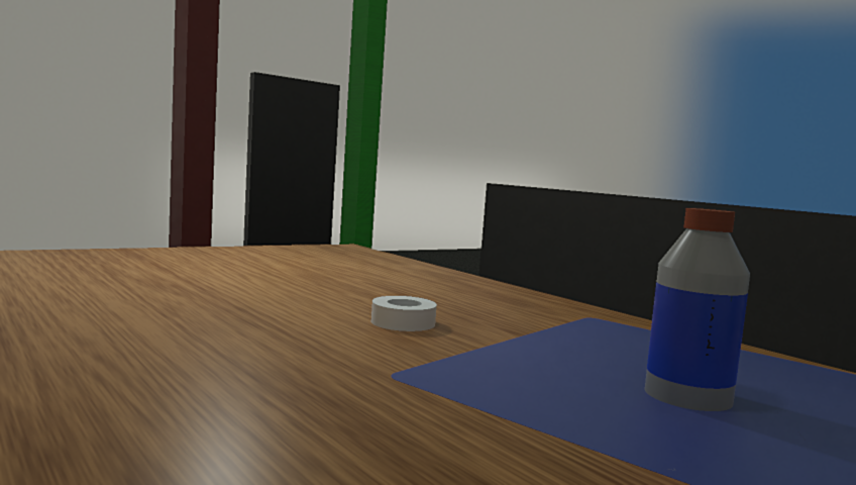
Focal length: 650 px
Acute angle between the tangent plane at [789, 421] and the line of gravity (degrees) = 90
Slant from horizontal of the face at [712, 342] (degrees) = 90
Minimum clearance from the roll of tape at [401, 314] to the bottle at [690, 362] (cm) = 19
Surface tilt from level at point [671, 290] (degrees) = 89
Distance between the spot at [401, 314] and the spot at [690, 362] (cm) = 24
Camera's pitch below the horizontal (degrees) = 6
